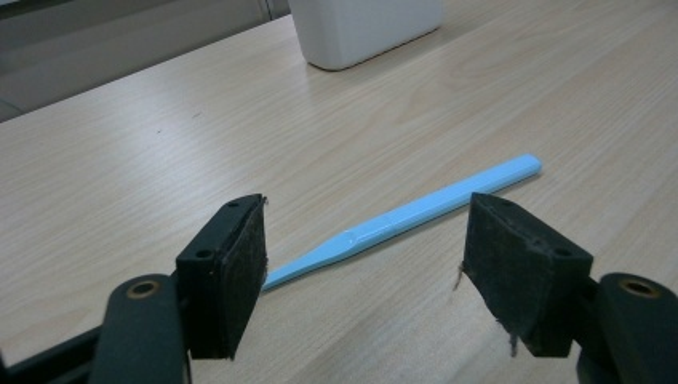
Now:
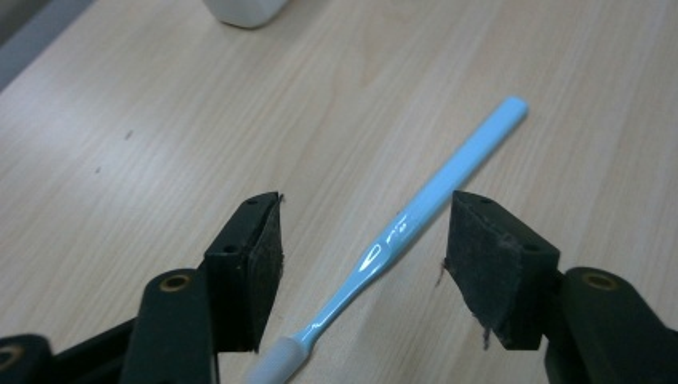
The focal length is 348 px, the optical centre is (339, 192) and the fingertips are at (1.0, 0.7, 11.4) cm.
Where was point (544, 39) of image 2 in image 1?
[579, 124]
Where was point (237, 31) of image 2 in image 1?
[316, 70]
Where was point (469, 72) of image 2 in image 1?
[497, 133]
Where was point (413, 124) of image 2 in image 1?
[429, 157]
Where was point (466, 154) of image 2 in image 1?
[467, 185]
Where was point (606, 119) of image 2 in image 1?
[624, 197]
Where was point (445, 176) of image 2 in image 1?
[441, 195]
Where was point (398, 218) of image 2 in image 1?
[381, 218]
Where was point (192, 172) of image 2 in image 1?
[211, 156]
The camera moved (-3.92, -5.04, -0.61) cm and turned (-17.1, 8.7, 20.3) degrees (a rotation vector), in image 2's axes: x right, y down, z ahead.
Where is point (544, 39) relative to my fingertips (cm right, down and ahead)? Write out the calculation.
In image 1: (579, 124)
Lens distortion: small
With the camera's turn undone = (579, 124) rotated by (17.1, -8.7, -20.3) degrees = (478, -59)
Parallax in y = -59 - 39 = -98 px
Pixels from centre = -59 - 192 = -251 px
Depth = (focal length * move down - pixels from centre * move ahead) / parallax = (348 * (-5.04) - (-251) * (-0.61)) / (-98) = (-1753.92 - 153.11) / (-98) = -1907.03 / (-98) = 19.5 cm
Right of the camera: about 11.7 cm
Down from the camera: about -8.6 cm
From the fingertips = (right, down, depth) - fingertips = (11.7, -8.6, 19.5) - (1.0, 0.7, 11.4) = (10.7, -9.3, 8.1) cm
If I closed now, would that point be between the fingertips? no
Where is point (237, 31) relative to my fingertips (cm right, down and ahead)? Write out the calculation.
In image 1: (316, 70)
Lens distortion: small
With the camera's turn undone = (316, 70) rotated by (17.1, -8.7, -20.3) degrees = (183, -39)
Parallax in y = -39 - 31 = -70 px
Pixels from centre = -39 - 192 = -231 px
Depth = (focal length * move down - pixels from centre * move ahead) / parallax = (348 * (-5.04) - (-231) * (-0.61)) / (-70) = (-1753.92 - 140.91) / (-70) = -1894.83 / (-70) = 27.1 cm
Right of the camera = (x - centre x) * depth / focal length = (237 - 339) * 27.1 / 348 = -7.9 cm
Down from the camera = (y - centre y) * depth / focal length = (31 - 192) * 27.1 / 348 = -12.5 cm
From the fingertips = (right, down, depth) - fingertips = (-7.9, -12.5, 27.1) - (1.0, 0.7, 11.4) = (-8.9, -13.2, 15.7) cm
If I closed now, would that point be between the fingertips? no
